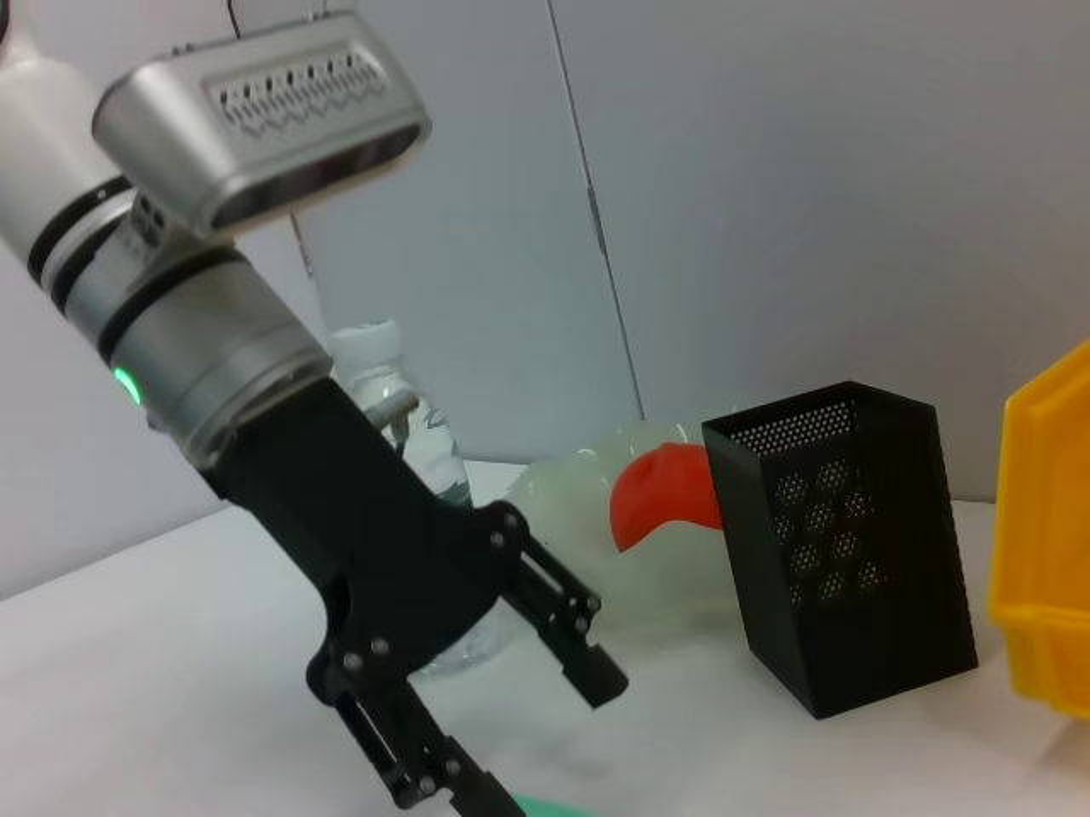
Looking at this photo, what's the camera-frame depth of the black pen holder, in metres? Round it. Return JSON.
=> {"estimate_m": 0.39}
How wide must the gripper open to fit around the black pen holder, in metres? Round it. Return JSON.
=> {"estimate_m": 0.09}
